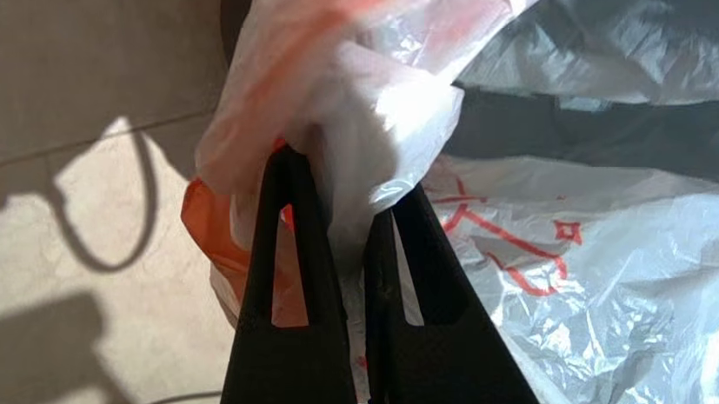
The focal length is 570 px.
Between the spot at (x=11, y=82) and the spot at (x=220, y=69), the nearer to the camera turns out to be the spot at (x=11, y=82).
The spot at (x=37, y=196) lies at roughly thirty-eight centimetres from the camera.
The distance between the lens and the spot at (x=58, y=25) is thirty-four centimetres.
